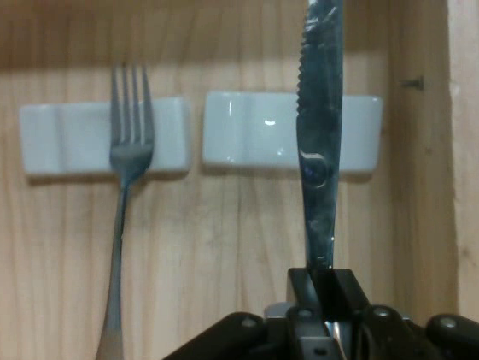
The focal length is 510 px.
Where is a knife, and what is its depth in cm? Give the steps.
Location: (322, 76)
Opposite edges: (297, 133), (340, 135)
Size in pixels = sqrt((340 - 297)**2 + (135 - 133)**2) = 43 px
Physical size ~ 1.4 cm
Distance = focal length * physical size / size in pixels = 510 * 1.4 / 43 = 16.6 cm
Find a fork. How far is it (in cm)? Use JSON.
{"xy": [131, 126], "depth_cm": 32.5}
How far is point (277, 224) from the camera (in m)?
0.328
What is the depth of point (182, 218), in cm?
33.5
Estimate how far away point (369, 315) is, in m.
0.137
